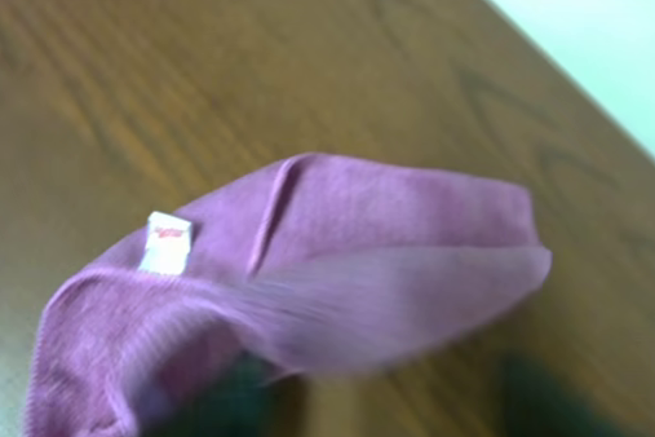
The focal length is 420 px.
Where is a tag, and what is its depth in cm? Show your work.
Position in the image: (163, 260)
Edge pixels: (161, 273), (173, 216)
Apparent span = √((173 − 161)² + (273 − 216)²) = 58 px
Physical span ≈ 3.2 cm
Distance from the camera = focal length × physical span / apparent span = 420 × 3.2 / 58 = 23.2 cm
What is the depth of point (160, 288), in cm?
21.7
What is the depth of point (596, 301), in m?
0.328
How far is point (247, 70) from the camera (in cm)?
28.4
